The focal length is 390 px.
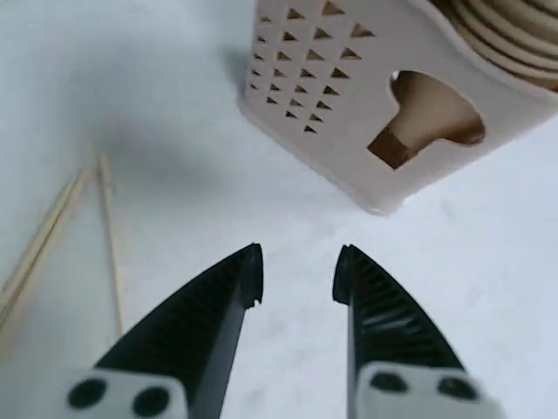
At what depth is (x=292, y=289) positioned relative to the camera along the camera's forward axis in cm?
26.3

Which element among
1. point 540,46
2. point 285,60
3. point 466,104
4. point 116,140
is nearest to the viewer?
point 540,46

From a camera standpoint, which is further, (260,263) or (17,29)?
(17,29)

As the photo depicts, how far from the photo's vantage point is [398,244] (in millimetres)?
289

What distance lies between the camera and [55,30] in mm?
283

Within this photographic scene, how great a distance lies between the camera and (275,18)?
0.642 feet

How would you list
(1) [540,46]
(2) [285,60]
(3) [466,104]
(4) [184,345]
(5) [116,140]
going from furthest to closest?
(5) [116,140], (2) [285,60], (3) [466,104], (1) [540,46], (4) [184,345]

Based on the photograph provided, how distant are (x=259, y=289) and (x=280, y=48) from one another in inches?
5.28

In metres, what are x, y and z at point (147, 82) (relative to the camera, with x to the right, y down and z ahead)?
(-0.101, -0.092, 0.285)

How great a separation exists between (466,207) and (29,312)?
308 mm

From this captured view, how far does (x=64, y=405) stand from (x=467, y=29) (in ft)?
0.539

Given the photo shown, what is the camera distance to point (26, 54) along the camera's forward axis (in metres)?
0.273

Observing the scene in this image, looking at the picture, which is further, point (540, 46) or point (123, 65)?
point (123, 65)

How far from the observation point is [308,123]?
0.255 metres

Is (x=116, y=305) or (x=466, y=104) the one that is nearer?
(x=466, y=104)

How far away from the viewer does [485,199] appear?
317mm

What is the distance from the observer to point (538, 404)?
27.4cm

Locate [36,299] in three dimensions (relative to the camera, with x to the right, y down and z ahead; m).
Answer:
(-0.146, 0.052, 0.229)

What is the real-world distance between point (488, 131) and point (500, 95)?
2.2 centimetres

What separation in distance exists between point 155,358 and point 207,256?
0.173m

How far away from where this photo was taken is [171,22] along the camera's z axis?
305 millimetres

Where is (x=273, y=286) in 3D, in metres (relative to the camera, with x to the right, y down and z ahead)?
(-0.009, 0.051, 0.261)

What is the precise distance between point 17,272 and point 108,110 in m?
0.119
